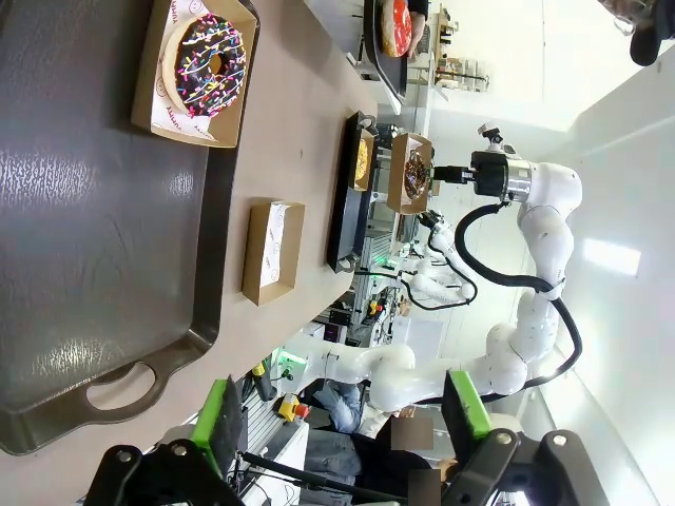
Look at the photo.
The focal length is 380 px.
Input: Distance between the spot at pixel (428, 387) and the spot at pixel (661, 228) please
In m, please.
Output: 2.13
Input: What depth does the camera see the spot at pixel (591, 323) at, in m?
Output: 2.71
Input: How much extra depth does the spot at pixel (299, 361) have over the spot at pixel (70, 295), in m?
Output: 0.86
